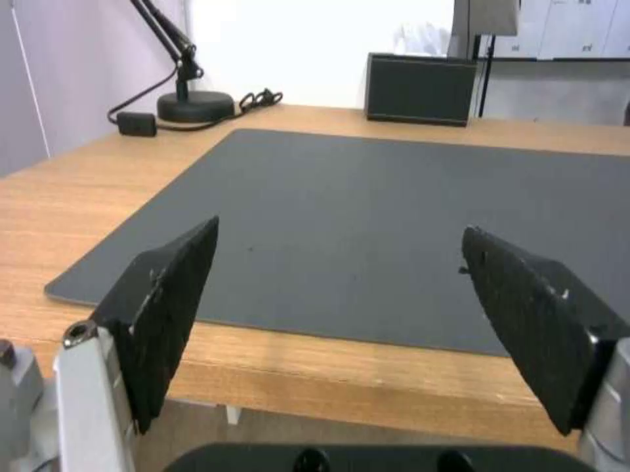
Depth-wise, of the point at (x=98, y=82) and the point at (x=364, y=413), the nearer is the point at (x=364, y=413).
The image puts the point at (x=369, y=88) at a depth of 63.2 cm.
Along the camera's viewing axis, the point at (x=212, y=39) is 74.7 cm out.
Straight-line distance, the point at (x=104, y=122) to the point at (x=393, y=132): 70.9 cm.
